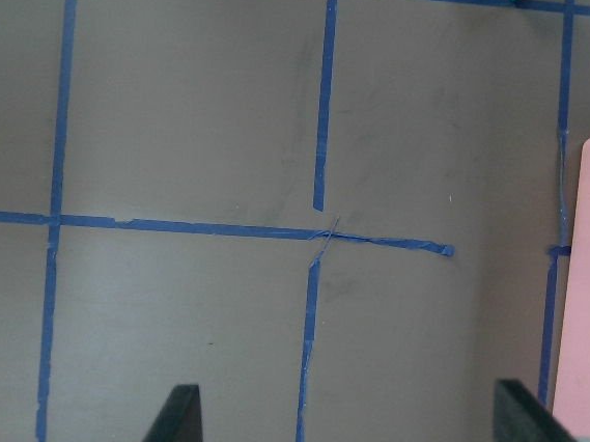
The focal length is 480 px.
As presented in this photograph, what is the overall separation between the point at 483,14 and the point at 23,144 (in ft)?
1.481

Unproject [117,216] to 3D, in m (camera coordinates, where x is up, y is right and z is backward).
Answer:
(0.004, -0.165, -0.452)

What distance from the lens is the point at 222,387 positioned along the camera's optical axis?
1.502 feet

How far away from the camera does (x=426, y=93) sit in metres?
0.459

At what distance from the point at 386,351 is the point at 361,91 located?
0.820 feet

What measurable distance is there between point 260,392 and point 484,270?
0.246 meters

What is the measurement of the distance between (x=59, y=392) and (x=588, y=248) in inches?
20.11

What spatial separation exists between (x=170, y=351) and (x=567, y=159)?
426mm

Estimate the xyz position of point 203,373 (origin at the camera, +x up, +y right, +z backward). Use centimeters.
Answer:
(-14.3, -8.6, -45.7)

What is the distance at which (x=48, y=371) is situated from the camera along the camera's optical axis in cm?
45.2

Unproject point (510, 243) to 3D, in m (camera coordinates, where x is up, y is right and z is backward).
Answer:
(-0.022, 0.211, -0.465)

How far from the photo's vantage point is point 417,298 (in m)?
0.463

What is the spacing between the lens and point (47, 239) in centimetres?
45.0

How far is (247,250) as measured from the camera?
17.96 inches

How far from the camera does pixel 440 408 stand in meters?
0.466

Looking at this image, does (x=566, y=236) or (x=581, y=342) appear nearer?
(x=581, y=342)

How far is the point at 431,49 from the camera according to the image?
45.9 centimetres

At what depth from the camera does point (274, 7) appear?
45.3 centimetres

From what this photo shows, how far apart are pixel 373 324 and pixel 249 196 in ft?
0.560
